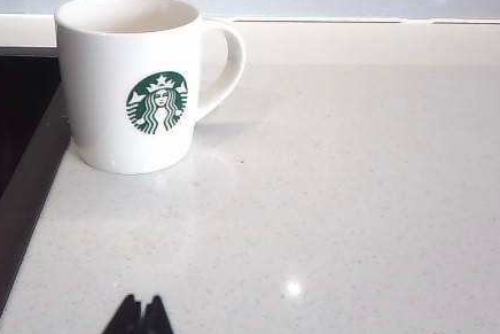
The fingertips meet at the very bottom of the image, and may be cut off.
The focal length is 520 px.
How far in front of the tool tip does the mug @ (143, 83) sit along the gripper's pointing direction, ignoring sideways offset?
18.5 centimeters
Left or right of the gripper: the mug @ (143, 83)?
left
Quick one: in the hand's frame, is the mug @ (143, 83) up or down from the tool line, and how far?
5.0 centimeters down
